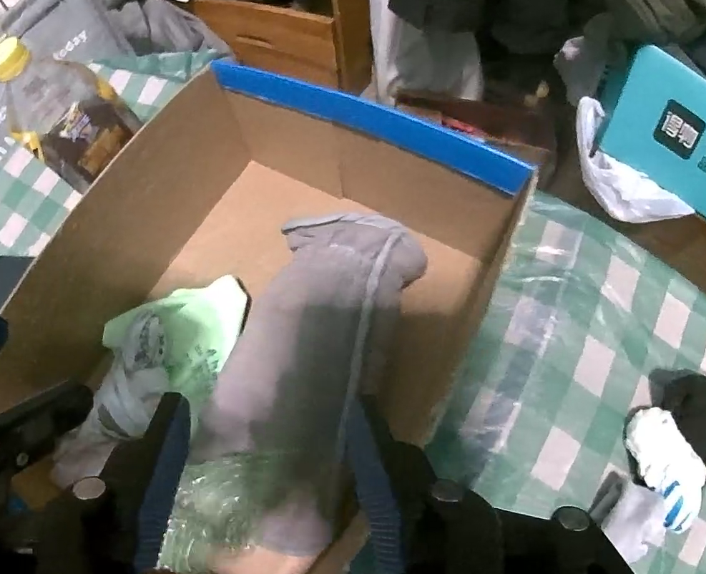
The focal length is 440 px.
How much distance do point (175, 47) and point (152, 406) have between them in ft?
2.481

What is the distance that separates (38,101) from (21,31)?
0.964 feet

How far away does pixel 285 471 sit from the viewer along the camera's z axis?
223 millimetres

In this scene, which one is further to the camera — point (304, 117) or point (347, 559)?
point (304, 117)

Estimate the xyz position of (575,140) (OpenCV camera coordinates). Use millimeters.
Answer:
(365, -229, 617)

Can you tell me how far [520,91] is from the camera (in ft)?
2.368

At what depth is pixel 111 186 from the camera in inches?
9.54

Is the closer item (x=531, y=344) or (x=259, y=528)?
(x=259, y=528)

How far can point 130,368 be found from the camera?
0.256m

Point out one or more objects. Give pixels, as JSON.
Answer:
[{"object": "black-and-white glove", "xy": [673, 442]}]

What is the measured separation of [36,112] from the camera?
223mm

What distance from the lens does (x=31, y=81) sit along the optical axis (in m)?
0.212

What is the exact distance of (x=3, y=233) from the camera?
0.357m

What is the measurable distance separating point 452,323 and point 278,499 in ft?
0.527

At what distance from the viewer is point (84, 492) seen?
0.224 feet

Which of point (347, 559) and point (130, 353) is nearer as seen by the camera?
point (347, 559)

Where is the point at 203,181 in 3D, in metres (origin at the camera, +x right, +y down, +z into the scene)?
(-0.114, -0.083, 0.322)

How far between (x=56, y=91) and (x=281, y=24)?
24.19 inches
